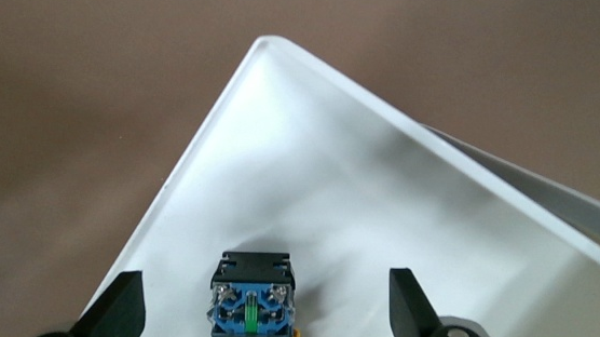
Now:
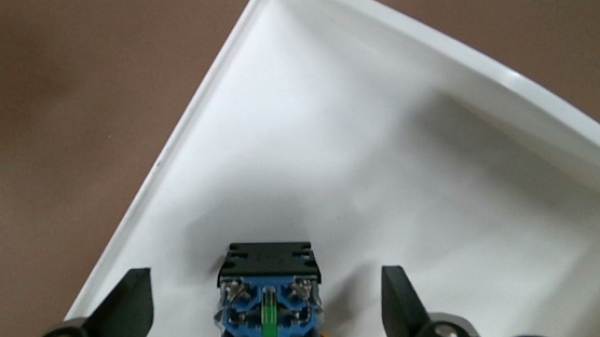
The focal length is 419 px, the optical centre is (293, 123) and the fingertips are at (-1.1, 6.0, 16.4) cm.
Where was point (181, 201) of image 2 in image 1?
[184, 216]
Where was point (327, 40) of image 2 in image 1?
[309, 89]
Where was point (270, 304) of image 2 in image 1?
[252, 305]
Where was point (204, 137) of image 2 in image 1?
[204, 165]
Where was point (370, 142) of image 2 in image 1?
[342, 173]
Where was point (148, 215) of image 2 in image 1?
[156, 226]
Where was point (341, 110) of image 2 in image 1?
[319, 146]
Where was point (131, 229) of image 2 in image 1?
[142, 237]
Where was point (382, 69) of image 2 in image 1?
[354, 114]
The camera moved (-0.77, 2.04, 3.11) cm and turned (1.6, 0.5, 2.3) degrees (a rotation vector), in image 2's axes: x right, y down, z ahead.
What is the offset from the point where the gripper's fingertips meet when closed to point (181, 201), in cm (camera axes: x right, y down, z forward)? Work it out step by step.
In image 1: (184, 216)
Lens distortion: small
With the camera's turn undone = (184, 216) rotated by (-1.6, -0.5, -2.3) degrees = (183, 233)
Disparity in y = 233 - 201 = 32 px
Pixels from centre = 233 - 123 = 110 px
Depth = (focal length * move down - pixels from centre * move ahead) / disparity = (419 * 2.04 - 110 * 3.11) / 32 = (854.76 - 342.1) / 32 = 512.66 / 32 = 16.0 cm
Right of the camera = (x - centre x) * depth / focal length = (181 - 293) * 16.0 / 419 = -4.3 cm
Down from the camera = (y - centre y) * depth / focal length = (201 - 123) * 16.0 / 419 = 3.0 cm
Offset = (right, down, depth) - fingertips = (-4.3, 3.0, 16.0) - (-1.1, 6.0, 16.4) = (-3.2, -3.0, -0.4) cm
Between the fingers? no
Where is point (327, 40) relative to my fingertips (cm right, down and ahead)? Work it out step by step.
In image 1: (309, 89)
Lens distortion: small
With the camera's turn undone = (309, 89) rotated by (-1.6, -0.5, -2.3) degrees = (304, 100)
Disparity in y = 100 - 40 = 60 px
Pixels from centre = 100 - 123 = -23 px
Depth = (focal length * move down - pixels from centre * move ahead) / disparity = (419 * 2.04 - (-23) * 3.11) / 60 = (854.76 - (-71.53)) / 60 = 926.29 / 60 = 15.4 cm
Right of the camera = (x - centre x) * depth / focal length = (327 - 293) * 15.4 / 419 = 1.2 cm
Down from the camera = (y - centre y) * depth / focal length = (40 - 123) * 15.4 / 419 = -3.1 cm
Offset = (right, down, depth) - fingertips = (1.2, -3.1, 15.4) - (-1.1, 6.0, 16.4) = (2.3, -9.1, -1.0) cm
Between the fingers? no
